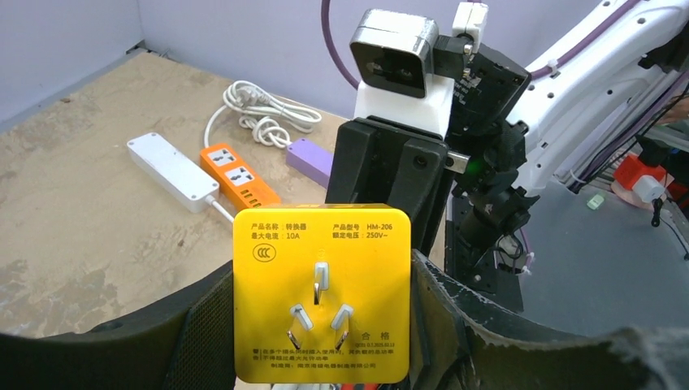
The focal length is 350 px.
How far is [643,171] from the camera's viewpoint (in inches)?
29.71

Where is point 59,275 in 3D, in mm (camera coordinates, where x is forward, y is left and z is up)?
(401, 337, -90)

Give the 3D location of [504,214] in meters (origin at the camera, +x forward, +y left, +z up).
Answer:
(0.484, -0.215, -0.023)

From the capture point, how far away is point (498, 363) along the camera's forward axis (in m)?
0.063

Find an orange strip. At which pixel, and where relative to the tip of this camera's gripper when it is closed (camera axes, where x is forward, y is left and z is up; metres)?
(240,185), offset (0.372, 0.156, 0.043)

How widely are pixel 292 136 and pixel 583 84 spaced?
483 mm

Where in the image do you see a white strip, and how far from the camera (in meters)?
(172, 171), 0.508 meters

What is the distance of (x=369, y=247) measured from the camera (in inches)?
4.62

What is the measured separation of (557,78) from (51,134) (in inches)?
27.34

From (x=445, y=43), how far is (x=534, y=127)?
19.1cm

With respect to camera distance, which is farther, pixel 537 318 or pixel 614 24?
pixel 537 318

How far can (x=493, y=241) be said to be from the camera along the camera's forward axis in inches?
21.72

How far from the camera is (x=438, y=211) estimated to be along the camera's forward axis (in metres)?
0.223

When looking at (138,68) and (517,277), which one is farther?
(138,68)

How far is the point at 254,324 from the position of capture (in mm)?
114

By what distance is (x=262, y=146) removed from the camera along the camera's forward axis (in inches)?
25.12

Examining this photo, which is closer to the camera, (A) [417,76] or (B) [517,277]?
(A) [417,76]

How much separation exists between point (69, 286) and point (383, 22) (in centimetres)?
44.7

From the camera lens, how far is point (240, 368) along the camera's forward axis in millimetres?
112

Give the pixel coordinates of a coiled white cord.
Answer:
[264, 110]
